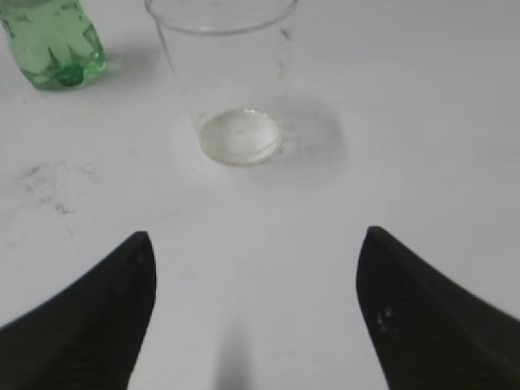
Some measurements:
Input: Suppose the bottle at 57,49 gets nudged to the right in the picture; would it end up more centred?
Output: Yes
Input: A time-of-flight sensor at the camera times light round trips. Which gives the longer round trip: the bottle at 57,49 or the cup?
Output: The bottle
Input: Going left to right through the image, is the bottle at 57,49 the first of the bottle at 57,49 and the cup you would count?
Output: Yes
Input: To bring the camera into contact with one of the bottle at 57,49 or the cup, which needs less travel?
Output: The cup
